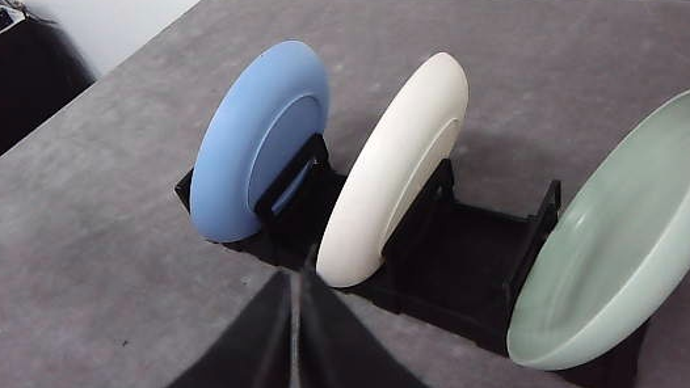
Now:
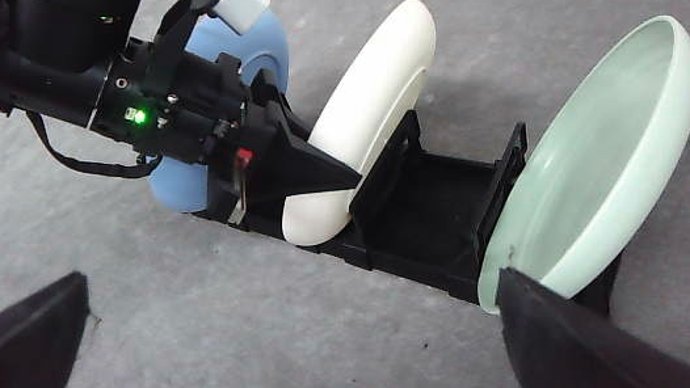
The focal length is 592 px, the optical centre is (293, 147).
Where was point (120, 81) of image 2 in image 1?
moved
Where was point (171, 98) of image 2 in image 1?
moved
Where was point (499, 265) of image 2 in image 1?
[528, 319]
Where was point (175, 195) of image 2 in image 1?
[212, 225]
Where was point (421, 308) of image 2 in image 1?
[448, 356]
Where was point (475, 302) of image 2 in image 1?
[503, 353]
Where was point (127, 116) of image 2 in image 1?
moved
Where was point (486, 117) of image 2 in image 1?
[518, 172]
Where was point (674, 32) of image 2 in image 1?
out of view
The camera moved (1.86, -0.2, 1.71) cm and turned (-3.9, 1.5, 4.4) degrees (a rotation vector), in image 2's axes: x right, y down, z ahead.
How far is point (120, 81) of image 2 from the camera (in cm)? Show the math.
In image 1: it moved, so can't triangulate
Estimated depth ≈ 32.8 cm
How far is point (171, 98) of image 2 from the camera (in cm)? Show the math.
In image 1: it moved, so can't triangulate
Estimated depth ≈ 33.4 cm
